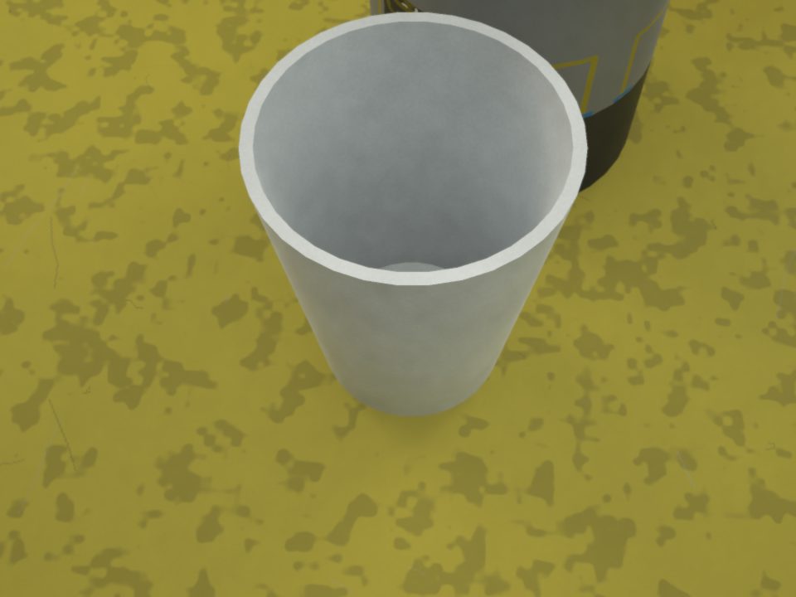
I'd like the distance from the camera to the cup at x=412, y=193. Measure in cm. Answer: Its depth is about 27.0 cm.
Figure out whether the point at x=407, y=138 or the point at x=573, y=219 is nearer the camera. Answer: I'd say the point at x=407, y=138.
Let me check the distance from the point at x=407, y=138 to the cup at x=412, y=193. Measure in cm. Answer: Straight line: 2.1 cm.
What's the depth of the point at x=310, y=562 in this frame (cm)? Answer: 25.3 cm from the camera.
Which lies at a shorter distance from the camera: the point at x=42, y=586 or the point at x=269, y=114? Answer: It looks like the point at x=269, y=114 is nearer.
